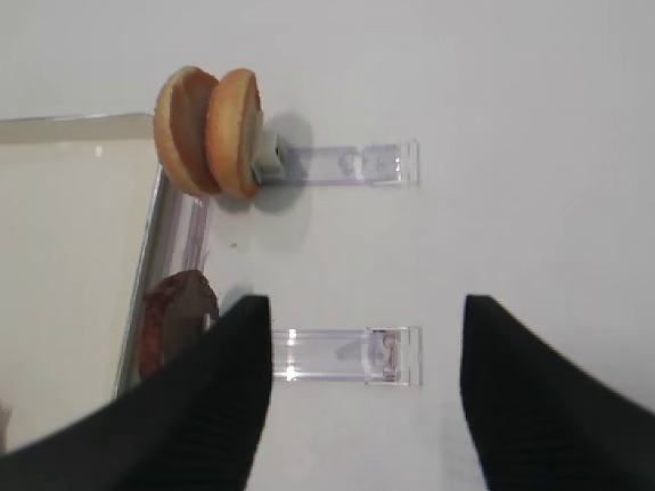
From the hand's current position, the tray at <80, 235> is to the left.
The left-right offset of the meat patty at <174, 320> with respect to the end effector is four inches to the left.
The axial distance from the jaws to the tray at <80, 235> is twelve inches.
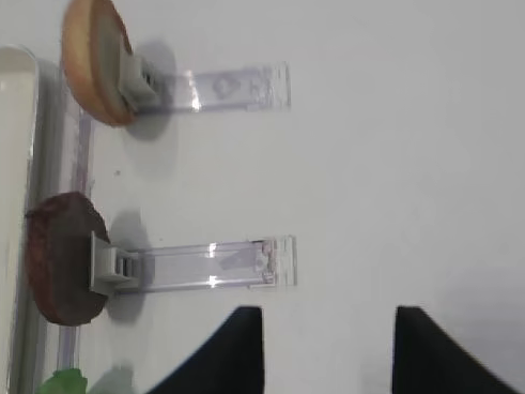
From the hand's current position, the racked patty at <62, 259> is to the left.
The axial distance from the jaws to the racked patty at <62, 259> is eight inches.
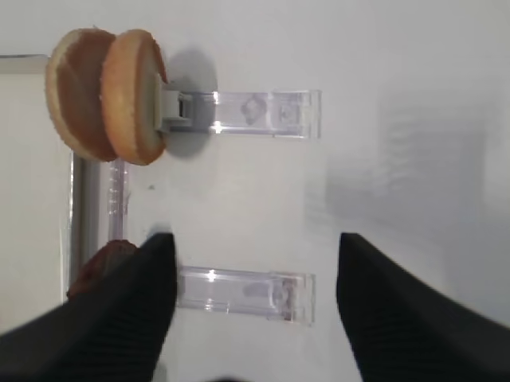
From the hand's current position, the patty is to the left.
The axial distance from the jaws to the patty is five inches.
